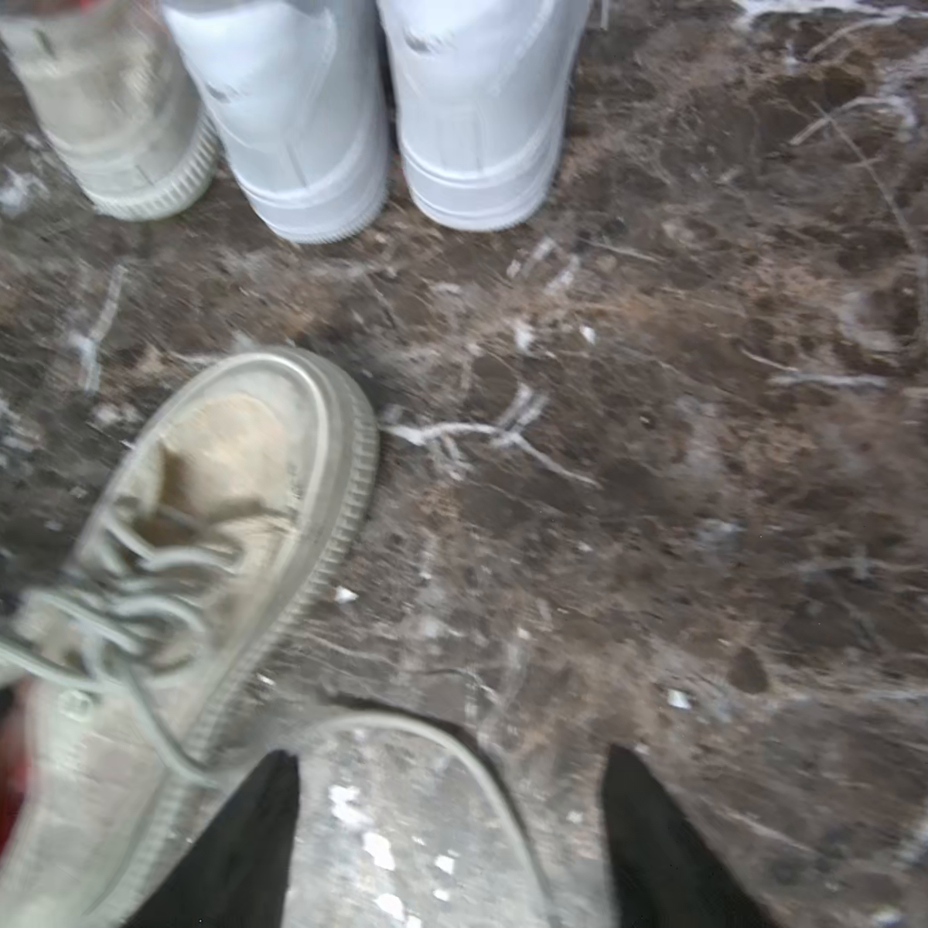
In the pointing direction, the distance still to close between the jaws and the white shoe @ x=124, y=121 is 23.8 centimetres.
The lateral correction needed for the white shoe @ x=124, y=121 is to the left.
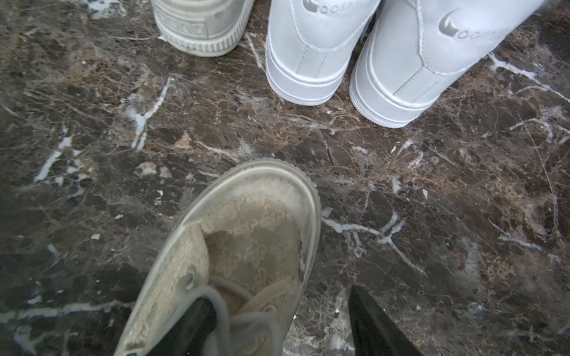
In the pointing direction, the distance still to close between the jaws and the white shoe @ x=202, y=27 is 13.9 centimetres.
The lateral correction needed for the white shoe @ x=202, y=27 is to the left.
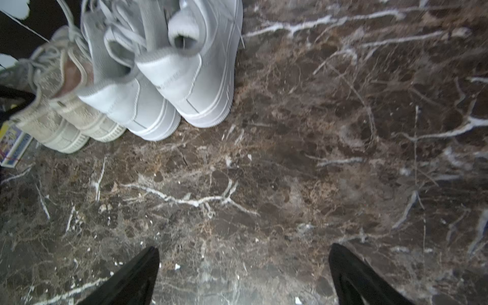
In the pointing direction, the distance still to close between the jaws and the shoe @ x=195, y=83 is 13.5 centimetres.
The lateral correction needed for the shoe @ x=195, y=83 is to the left.
